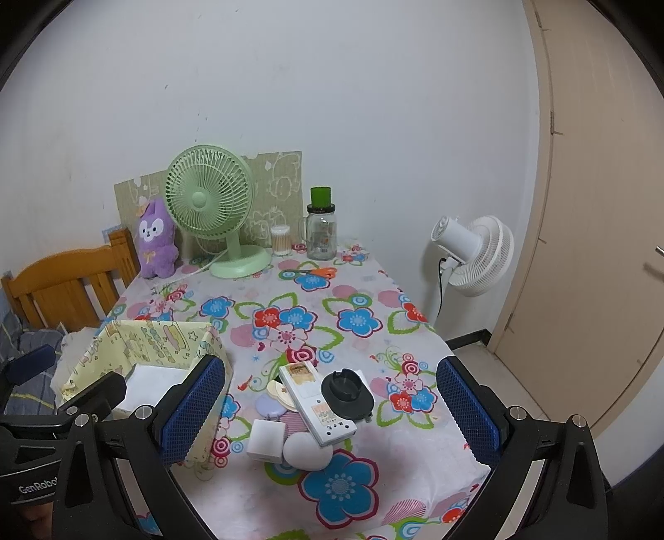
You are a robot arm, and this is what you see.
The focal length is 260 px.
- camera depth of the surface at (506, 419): 6.0 centimetres
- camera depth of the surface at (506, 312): 113.3 centimetres
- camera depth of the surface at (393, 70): 55.8 centimetres
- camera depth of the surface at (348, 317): 46.1 centimetres
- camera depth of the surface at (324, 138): 64.2 centimetres
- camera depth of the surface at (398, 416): 28.1 centimetres
